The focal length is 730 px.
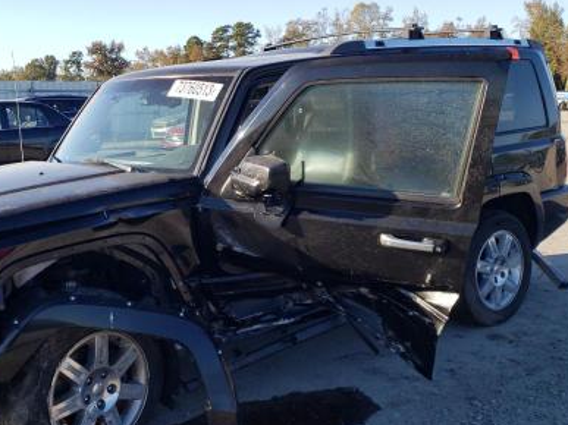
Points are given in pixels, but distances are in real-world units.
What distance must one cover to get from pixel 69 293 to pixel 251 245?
1.07 m

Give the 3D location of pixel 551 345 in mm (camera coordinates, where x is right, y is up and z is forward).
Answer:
(1791, -899, 5090)

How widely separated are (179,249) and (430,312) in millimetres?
1363

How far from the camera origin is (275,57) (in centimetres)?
459

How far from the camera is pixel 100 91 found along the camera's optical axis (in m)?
5.12

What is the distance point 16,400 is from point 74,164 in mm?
1683

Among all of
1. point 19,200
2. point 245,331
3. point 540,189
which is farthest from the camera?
point 540,189

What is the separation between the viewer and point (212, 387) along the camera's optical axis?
133 inches

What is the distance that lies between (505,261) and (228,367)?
2807mm

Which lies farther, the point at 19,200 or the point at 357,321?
the point at 357,321

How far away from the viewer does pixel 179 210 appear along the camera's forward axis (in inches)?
150

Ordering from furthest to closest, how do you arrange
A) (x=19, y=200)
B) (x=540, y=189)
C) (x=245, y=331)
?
(x=540, y=189) > (x=245, y=331) > (x=19, y=200)

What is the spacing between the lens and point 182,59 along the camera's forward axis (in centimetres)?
5583

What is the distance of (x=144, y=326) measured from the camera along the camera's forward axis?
10.9 feet

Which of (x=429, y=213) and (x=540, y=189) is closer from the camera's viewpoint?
(x=429, y=213)

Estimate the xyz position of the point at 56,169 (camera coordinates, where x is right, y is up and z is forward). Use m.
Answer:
(-1.33, 0.26, 4.20)

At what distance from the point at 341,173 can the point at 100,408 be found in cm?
173

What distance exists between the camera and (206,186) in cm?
392

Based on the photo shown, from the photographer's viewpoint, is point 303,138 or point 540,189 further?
point 540,189

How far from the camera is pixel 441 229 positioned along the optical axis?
3684mm

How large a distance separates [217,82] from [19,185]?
1.29 metres

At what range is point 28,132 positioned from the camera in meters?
12.6

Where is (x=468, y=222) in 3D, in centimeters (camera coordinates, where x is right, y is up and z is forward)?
(89, -5, 366)
